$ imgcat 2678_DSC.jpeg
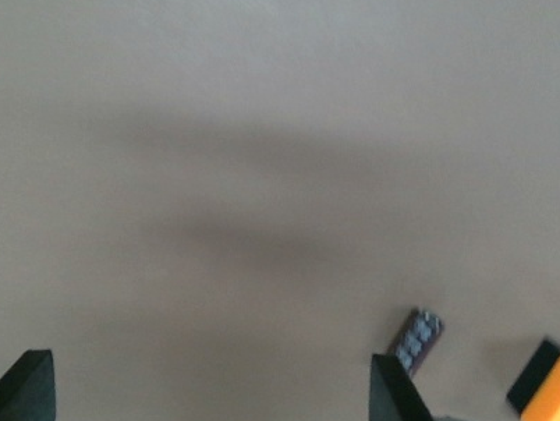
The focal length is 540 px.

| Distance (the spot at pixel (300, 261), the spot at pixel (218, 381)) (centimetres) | 14.9 |
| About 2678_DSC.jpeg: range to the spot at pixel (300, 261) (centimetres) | 50.9 |
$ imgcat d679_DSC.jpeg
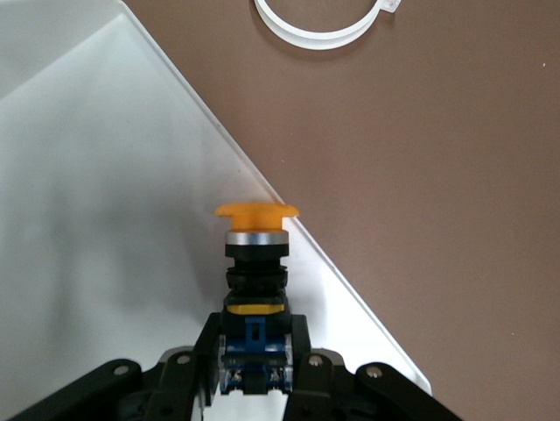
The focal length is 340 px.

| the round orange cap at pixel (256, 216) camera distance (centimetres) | 14.4 |
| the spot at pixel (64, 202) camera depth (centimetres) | 17.9 |
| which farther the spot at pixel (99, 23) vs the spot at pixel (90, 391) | spot at pixel (99, 23) |
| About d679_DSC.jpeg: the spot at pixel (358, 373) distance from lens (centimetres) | 10.8 |
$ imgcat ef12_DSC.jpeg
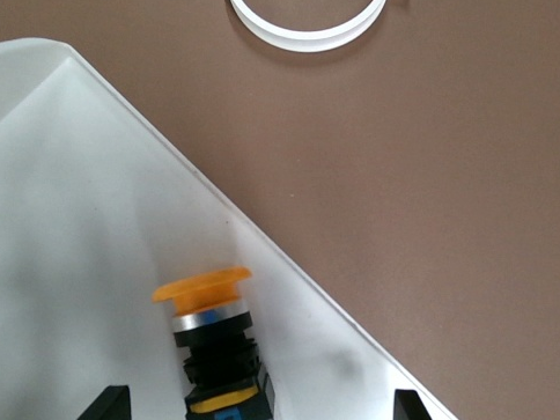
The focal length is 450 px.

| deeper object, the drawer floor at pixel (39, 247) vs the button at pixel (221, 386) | drawer floor |
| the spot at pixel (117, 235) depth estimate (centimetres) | 20.7 |
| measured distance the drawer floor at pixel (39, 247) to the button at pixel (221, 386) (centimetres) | 10.9 |
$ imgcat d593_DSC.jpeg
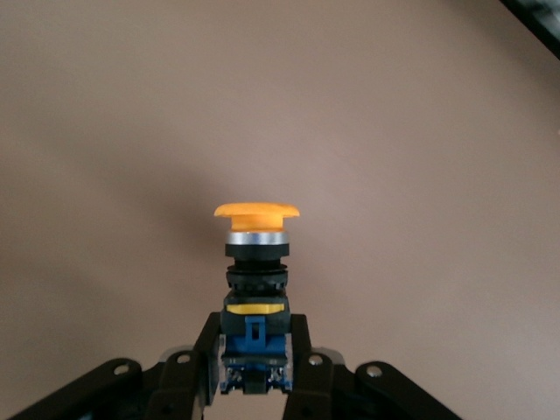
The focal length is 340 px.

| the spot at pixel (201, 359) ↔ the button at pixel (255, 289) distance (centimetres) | 3.3 |
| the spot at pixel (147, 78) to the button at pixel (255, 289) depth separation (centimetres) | 21.1 |
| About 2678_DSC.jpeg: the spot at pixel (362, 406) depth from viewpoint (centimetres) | 55.6 |
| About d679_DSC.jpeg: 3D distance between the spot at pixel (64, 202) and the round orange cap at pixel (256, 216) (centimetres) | 11.1 |
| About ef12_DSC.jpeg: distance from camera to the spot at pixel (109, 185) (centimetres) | 21.1 |
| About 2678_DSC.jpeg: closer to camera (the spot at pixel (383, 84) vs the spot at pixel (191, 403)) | spot at pixel (383, 84) |
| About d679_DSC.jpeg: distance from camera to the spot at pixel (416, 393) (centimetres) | 9.9 |
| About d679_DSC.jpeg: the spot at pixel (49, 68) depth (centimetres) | 17.5 |
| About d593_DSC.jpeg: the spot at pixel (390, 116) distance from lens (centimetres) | 36.9 |
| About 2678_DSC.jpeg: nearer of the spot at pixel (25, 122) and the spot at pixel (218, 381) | spot at pixel (25, 122) |
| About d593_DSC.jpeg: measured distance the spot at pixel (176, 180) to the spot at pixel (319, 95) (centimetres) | 17.8 |
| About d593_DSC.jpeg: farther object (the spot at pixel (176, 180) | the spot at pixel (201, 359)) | spot at pixel (176, 180) |
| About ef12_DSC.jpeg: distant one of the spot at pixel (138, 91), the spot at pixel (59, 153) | spot at pixel (138, 91) |
